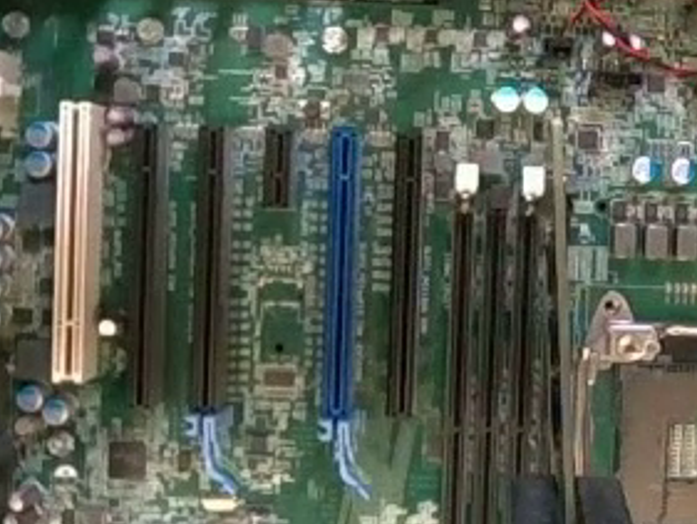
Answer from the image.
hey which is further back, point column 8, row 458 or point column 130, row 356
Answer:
Point column 130, row 356.
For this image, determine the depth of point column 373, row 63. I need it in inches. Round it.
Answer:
13 inches.
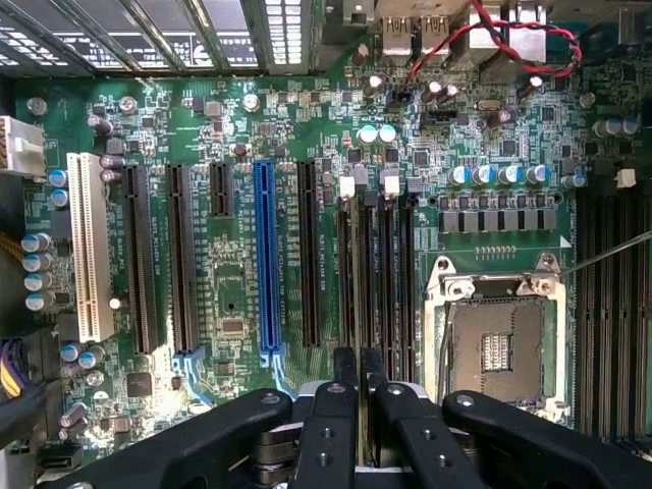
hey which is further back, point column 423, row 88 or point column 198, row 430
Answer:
Point column 423, row 88.
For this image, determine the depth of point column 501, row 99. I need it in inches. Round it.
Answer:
8 inches.
